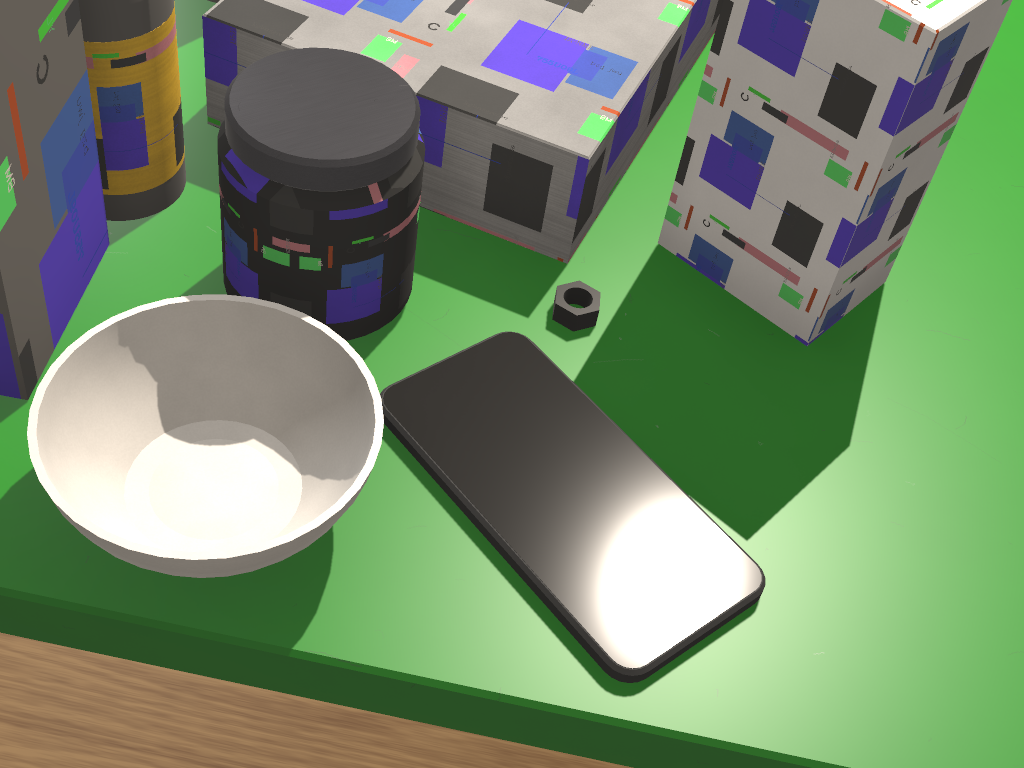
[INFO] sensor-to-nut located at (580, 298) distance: 595 millimetres.
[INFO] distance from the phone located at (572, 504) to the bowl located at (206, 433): 143 millimetres.
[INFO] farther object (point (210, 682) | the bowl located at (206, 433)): Point (210, 682).
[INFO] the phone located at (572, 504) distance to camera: 512 millimetres.
